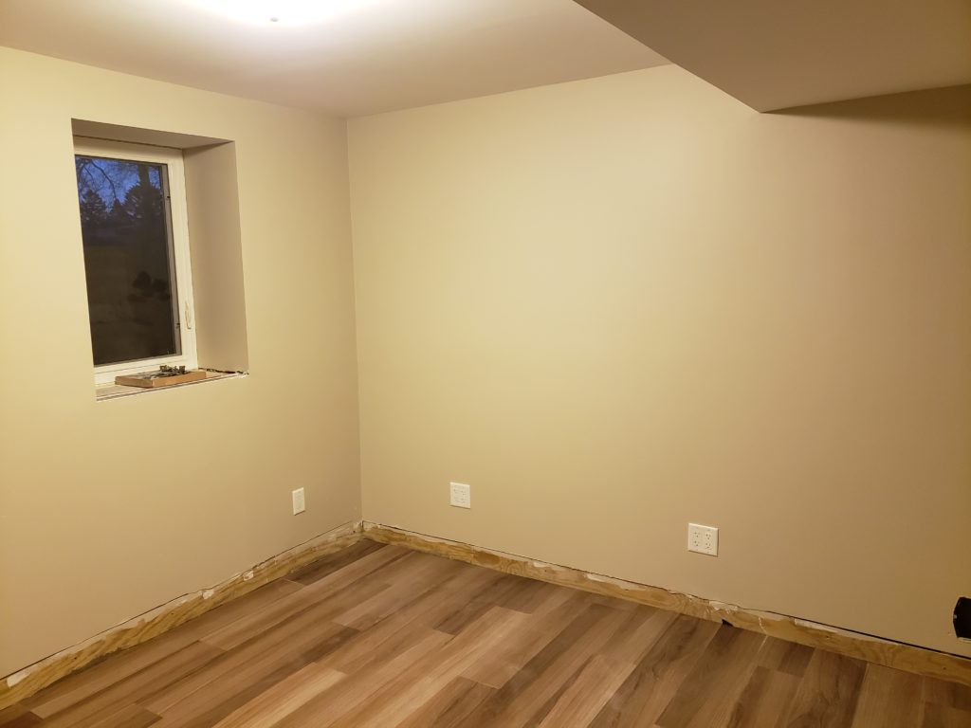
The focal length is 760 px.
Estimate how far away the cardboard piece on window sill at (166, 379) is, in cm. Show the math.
Endpoints: (115, 382), (207, 376)
True size ≈ 35.2 cm
Apparent size = √((207 − 115)² + (382 − 376)²) = 92 px
Depth = focal length × true size / apparent size = 760 × 35.2 / 92 = 290.8 cm
